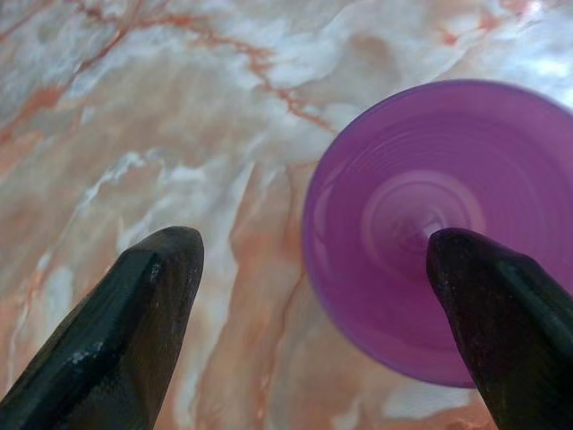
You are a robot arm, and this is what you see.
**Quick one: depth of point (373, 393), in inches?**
6.1 in

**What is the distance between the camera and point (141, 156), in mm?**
278 mm

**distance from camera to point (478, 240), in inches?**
3.4 in

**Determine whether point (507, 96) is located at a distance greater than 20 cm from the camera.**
no

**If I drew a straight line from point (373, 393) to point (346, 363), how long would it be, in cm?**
1.6 cm

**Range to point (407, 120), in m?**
0.112 m

